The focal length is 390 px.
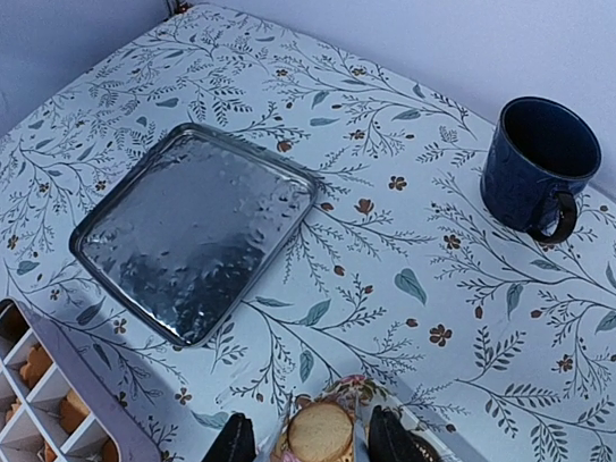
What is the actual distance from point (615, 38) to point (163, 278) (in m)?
0.441

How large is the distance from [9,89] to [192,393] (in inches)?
22.89

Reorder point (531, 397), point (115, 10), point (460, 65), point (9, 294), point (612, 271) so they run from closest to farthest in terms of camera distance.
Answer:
point (531, 397) → point (612, 271) → point (9, 294) → point (460, 65) → point (115, 10)

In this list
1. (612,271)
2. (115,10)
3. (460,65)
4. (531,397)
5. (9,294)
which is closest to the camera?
(531,397)

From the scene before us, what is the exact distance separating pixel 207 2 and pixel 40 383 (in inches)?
24.95

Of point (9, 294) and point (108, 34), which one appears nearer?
point (9, 294)

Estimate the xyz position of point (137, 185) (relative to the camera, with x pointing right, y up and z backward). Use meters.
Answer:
(-0.171, 0.046, -0.363)

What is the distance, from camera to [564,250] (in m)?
0.290

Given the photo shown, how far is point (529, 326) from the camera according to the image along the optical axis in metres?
0.260

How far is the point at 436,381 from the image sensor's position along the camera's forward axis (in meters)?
0.248

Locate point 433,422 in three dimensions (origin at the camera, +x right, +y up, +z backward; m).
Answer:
(0.086, -0.131, -0.233)

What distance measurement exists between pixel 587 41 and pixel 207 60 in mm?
448

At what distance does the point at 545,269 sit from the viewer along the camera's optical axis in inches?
11.16

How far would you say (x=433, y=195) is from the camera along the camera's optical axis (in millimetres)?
331

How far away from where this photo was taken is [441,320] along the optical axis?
0.271 m

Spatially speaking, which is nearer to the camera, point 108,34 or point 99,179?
point 99,179

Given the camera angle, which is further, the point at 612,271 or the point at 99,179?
the point at 99,179

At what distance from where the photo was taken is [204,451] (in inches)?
9.21

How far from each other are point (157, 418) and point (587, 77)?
466 millimetres

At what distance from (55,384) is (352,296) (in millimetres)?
233

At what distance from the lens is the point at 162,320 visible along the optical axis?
28.6cm

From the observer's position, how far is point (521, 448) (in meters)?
0.214

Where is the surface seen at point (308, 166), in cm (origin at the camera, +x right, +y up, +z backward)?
(0.0, 6.0, -35.9)
